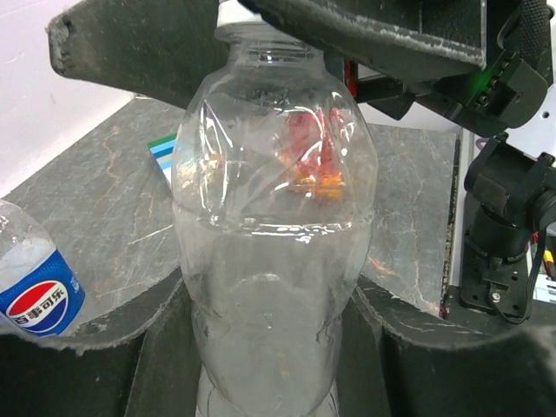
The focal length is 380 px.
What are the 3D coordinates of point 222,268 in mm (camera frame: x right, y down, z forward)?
(-13, 14, 86)

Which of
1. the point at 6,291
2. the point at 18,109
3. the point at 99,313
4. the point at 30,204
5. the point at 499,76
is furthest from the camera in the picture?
the point at 18,109

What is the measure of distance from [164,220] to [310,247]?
0.507m

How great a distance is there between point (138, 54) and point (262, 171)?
0.174ft

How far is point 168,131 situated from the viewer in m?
0.751

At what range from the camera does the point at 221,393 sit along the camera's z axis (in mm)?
102

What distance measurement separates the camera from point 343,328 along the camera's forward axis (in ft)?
0.336

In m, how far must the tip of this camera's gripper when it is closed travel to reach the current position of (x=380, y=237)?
0.378

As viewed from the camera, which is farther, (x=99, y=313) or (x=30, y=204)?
(x=30, y=204)

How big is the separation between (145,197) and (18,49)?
35.3 cm

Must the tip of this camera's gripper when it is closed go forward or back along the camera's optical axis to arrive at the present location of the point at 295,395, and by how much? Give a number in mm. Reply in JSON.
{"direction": "back", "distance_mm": 53}

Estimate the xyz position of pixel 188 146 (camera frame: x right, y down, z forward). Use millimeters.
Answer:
(-21, -15, 90)

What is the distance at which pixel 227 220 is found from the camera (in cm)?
8.4

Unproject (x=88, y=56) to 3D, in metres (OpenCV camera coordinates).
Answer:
(-0.047, -0.037, 0.092)

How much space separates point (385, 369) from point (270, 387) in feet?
0.128

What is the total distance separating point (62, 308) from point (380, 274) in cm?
34.3

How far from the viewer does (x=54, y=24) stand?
0.281ft

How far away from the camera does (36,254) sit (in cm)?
31.8

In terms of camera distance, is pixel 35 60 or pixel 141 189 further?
pixel 35 60

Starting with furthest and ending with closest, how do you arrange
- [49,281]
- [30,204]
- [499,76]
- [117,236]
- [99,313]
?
1. [30,204]
2. [117,236]
3. [99,313]
4. [49,281]
5. [499,76]

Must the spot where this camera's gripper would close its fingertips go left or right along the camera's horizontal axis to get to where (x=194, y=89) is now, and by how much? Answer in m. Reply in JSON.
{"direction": "left", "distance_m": 0.023}

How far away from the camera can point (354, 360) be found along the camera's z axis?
0.303ft

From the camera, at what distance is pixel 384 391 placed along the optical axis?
6.8cm

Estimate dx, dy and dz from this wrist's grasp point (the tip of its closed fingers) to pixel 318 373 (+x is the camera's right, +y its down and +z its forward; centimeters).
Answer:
(1.4, 2.3, -5.3)

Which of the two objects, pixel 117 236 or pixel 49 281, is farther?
pixel 117 236

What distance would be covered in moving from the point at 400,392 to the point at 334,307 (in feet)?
0.106

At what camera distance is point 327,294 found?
0.089 meters
